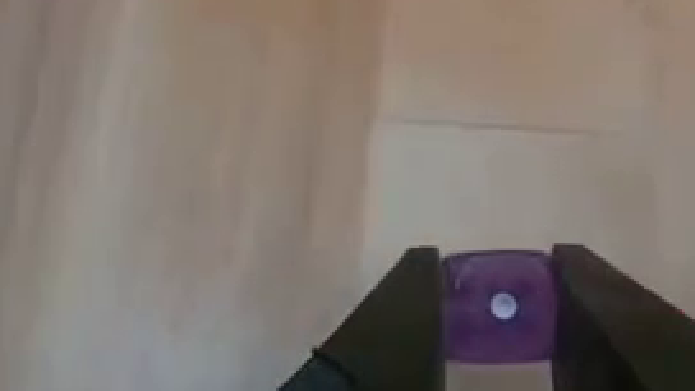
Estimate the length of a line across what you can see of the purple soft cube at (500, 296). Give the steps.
Real size ≈ 1.4 cm
Opposite edges: (500, 251), (500, 364)
Apparent size = 364 - 251 = 113 px
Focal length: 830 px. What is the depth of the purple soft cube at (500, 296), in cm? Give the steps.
Distance from the camera = focal length × real size / apparent size = 830 × 1.4 / 113 = 10.3 cm
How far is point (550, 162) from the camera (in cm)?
13.0
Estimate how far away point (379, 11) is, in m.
0.137
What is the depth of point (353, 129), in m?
0.131
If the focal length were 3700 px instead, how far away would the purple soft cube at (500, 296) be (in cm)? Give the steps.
Distance from the camera = focal length × real size / apparent size = 3700 × 1.4 / 113 = 45.8 cm
